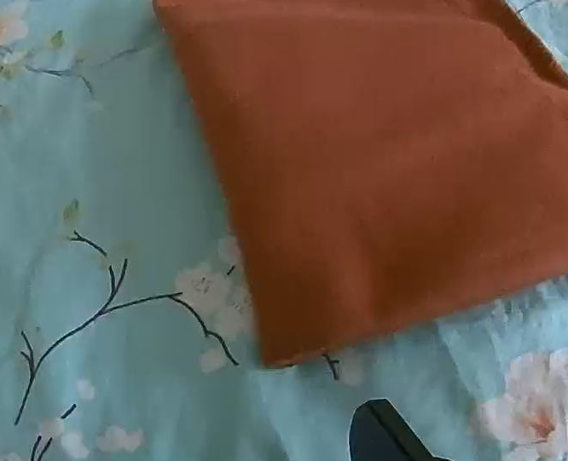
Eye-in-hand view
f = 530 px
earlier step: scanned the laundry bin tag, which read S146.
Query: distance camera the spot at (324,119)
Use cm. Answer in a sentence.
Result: It's about 26.4 cm away.
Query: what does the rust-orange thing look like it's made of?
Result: it looks like it's made of soft fabric.
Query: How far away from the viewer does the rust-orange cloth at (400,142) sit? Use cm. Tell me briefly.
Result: Approximately 25.3 cm.
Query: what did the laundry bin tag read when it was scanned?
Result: the laundry bin tag read S146.
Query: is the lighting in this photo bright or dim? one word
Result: dim
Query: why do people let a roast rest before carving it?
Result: so it keeps its juices
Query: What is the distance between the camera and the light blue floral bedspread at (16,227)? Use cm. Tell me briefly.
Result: Roughly 27.1 cm from the viewpoint.
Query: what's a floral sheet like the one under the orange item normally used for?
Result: it's normally used to cover a bed.
